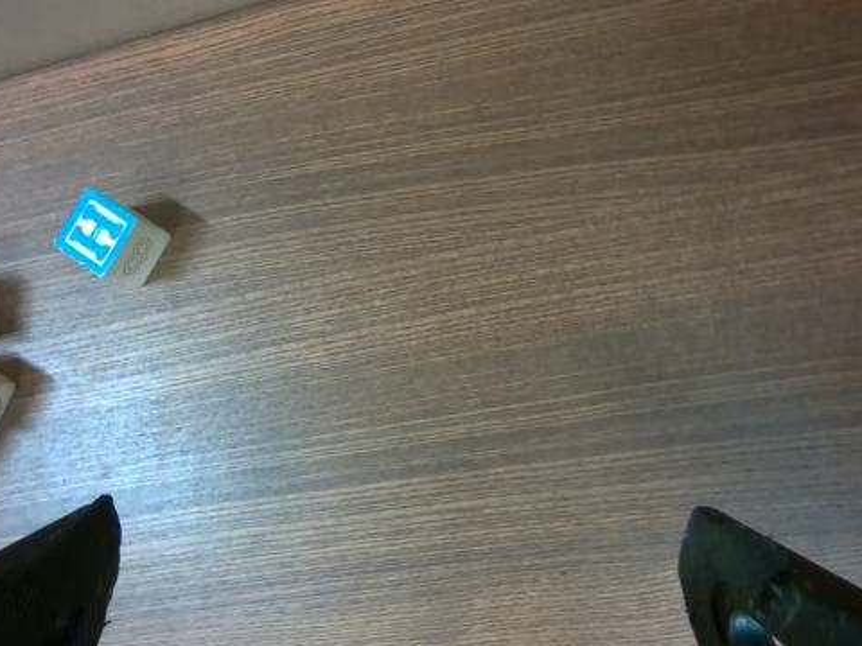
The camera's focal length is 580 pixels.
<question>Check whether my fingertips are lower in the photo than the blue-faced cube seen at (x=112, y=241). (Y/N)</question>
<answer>Y</answer>
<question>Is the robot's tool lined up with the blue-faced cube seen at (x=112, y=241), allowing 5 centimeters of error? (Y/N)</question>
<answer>N</answer>
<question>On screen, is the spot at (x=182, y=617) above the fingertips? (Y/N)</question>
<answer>N</answer>
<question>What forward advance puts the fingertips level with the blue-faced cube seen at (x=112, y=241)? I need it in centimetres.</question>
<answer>16.9 centimeters</answer>
